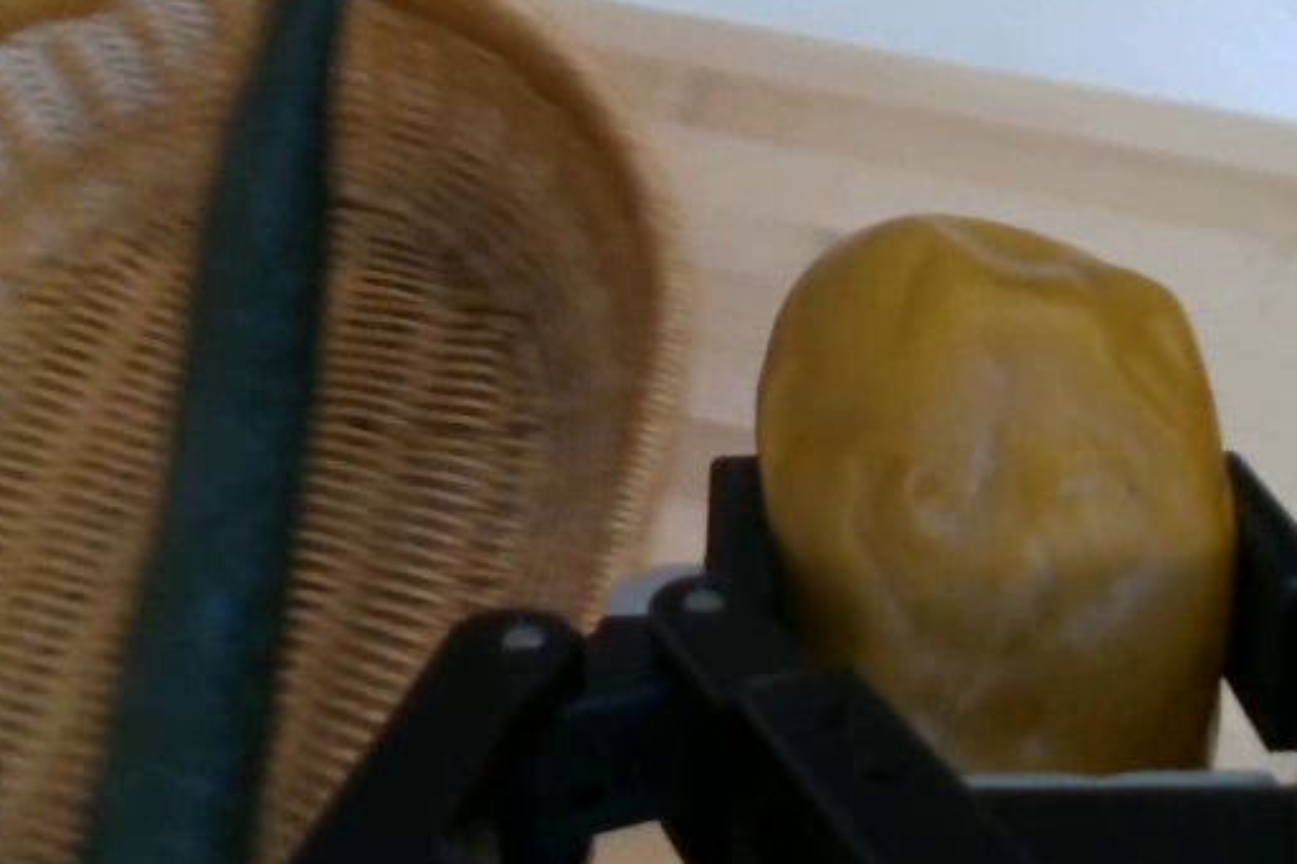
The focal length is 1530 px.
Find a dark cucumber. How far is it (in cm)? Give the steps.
Pixel: (239, 421)
Opposite edges: (179, 383), (312, 403)
Apparent size = √((312 - 179)² + (403 - 383)²) = 134 px
Actual size ≈ 3.2 cm
Depth = focal length × actual size / apparent size = 1530 × 3.2 / 134 = 36.5 cm
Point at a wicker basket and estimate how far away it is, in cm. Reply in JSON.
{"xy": [477, 320], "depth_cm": 44.4}
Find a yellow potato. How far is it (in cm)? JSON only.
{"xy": [991, 487], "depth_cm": 15.0}
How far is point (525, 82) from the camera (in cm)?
42.8
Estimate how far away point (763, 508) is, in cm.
16.5
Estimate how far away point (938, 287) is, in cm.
16.4
